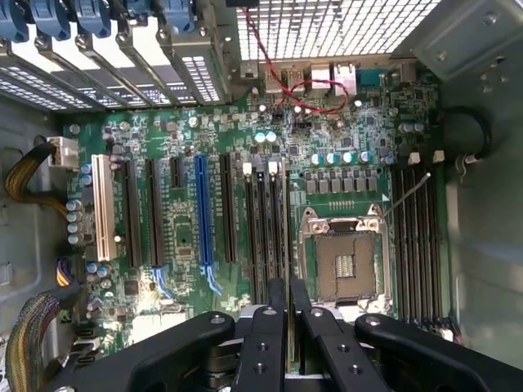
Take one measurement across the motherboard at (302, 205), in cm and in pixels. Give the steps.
Real span ≈ 32.1 cm
Endpoints: (68, 228), (443, 192)
Apparent span = √((443 - 68)² + (228 - 192)²) = 377 px
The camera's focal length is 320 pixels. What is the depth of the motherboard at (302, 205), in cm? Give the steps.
Depth = focal length × real span / apparent span = 320 × 32.1 / 377 = 27.2 cm
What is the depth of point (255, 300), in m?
0.274
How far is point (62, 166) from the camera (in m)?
0.254
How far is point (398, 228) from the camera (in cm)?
27.5
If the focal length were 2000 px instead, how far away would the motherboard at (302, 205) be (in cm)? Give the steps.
Depth = focal length × real span / apparent span = 2000 × 32.1 / 377 = 170.3 cm
